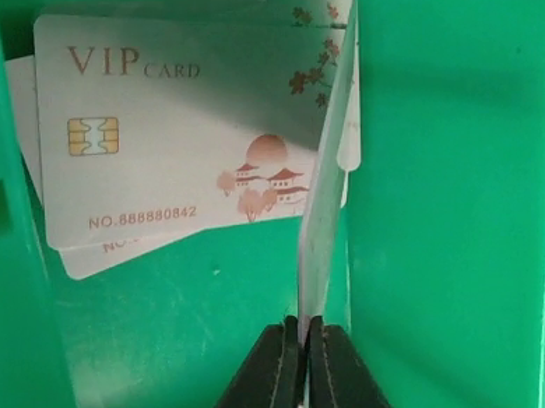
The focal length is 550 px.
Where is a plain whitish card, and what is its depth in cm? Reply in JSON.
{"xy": [179, 126], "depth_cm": 13.8}
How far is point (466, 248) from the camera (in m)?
0.145
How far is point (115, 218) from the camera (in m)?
0.135
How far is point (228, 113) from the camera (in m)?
0.144
